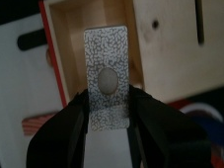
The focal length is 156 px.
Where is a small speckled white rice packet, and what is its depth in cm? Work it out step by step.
Position in the image: (105, 79)
Endpoints: (88, 79), (128, 77)
Size in pixels = √((128 − 88)² + (79 − 77)²) = 40 px
Real size ≈ 3.4 cm
Distance from the camera = focal length × real size / size in pixels = 156 × 3.4 / 40 = 13.3 cm
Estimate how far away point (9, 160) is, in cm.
31.5
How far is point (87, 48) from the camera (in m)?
0.127
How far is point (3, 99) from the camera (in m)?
0.298
